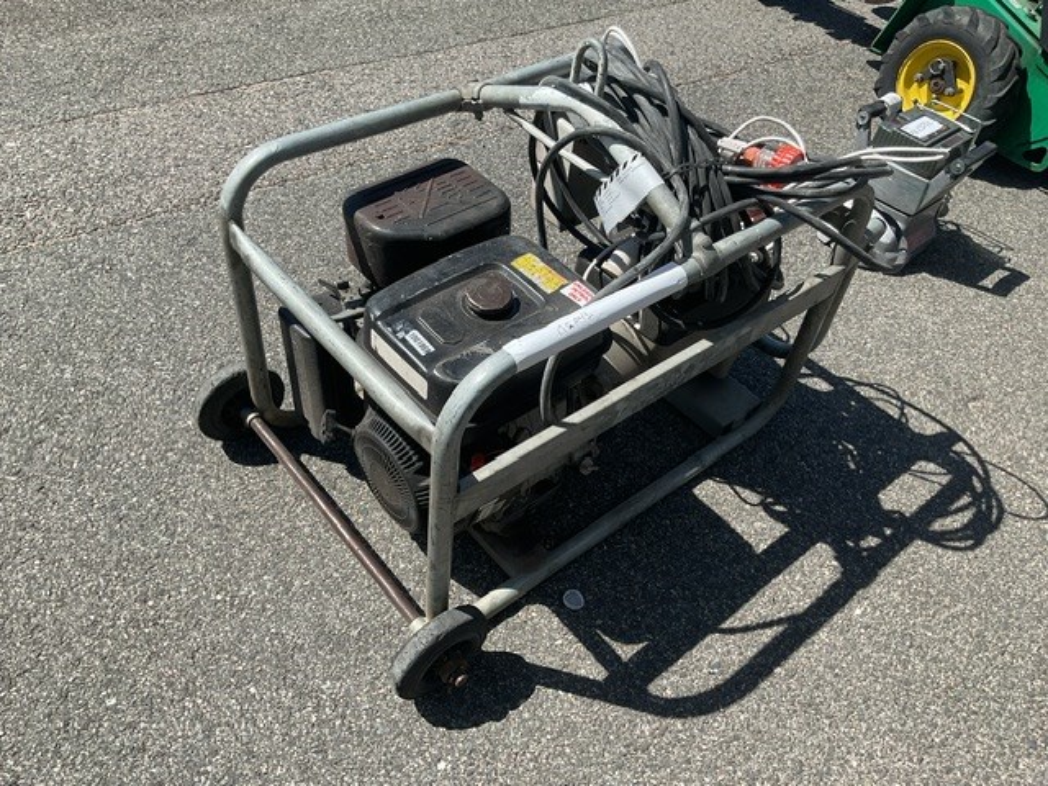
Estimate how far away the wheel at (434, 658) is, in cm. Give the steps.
Edges: (393, 689), (487, 620)
True size ≈ 17.4 cm
Size in pixels = √((487 − 393)² + (689 − 620)²) = 117 px
Focal length ≈ 880 px
Distance from the camera = focal length × true size / size in pixels = 880 × 17.4 / 117 = 130.9 cm
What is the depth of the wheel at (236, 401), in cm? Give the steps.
Edges: (202, 434), (273, 371)
True size ≈ 17.4 cm
Size in pixels = √((273 − 202)² + (434 − 371)²) = 95 px
Distance from the camera = focal length × true size / size in pixels = 880 × 17.4 / 95 = 161.2 cm
